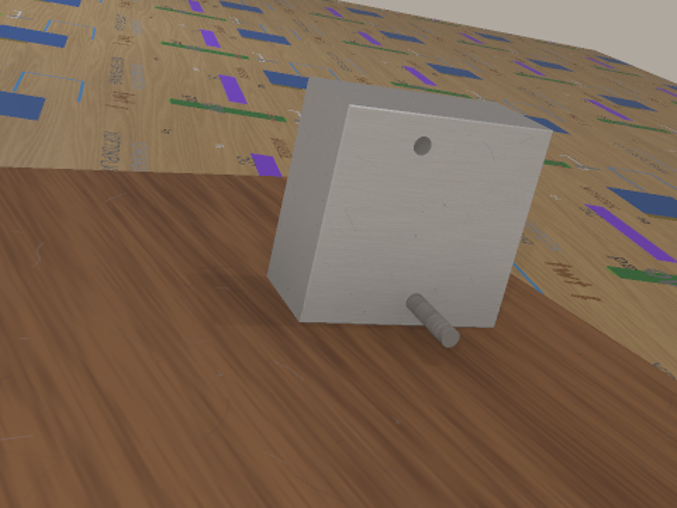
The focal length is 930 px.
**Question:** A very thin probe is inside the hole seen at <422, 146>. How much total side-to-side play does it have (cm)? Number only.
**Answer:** 0.6

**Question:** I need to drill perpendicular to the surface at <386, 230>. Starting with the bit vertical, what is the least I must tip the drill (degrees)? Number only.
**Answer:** 90

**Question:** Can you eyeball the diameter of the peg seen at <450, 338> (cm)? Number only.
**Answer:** 0.7

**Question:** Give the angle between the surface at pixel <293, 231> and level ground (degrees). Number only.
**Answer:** 90

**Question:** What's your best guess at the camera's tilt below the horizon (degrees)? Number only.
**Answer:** 20

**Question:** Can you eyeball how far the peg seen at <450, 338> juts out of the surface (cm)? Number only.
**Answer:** 2.7

